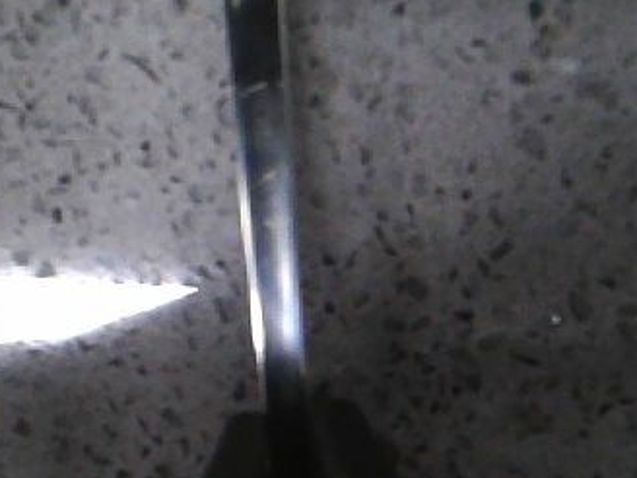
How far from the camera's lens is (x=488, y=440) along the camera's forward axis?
4.98 inches

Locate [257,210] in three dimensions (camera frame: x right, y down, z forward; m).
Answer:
(-0.008, -0.004, 0.122)

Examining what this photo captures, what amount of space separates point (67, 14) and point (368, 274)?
51 mm

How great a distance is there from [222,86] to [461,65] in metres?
0.030

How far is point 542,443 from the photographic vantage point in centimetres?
12.6

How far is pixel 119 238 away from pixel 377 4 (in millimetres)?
45

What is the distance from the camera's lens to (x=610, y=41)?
0.119 meters

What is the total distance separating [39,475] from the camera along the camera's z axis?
0.424 feet

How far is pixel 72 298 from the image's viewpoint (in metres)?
0.126

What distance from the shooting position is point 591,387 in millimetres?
125

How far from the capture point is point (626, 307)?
123mm

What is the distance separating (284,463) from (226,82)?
4.9 cm

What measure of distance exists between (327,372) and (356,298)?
0.035 ft

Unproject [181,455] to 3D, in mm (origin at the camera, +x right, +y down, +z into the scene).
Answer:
(-18, 29, 128)

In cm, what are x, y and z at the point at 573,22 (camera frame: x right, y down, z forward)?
(3.1, -2.7, 11.8)

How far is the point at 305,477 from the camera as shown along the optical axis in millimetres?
120

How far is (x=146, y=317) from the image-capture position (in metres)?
0.126
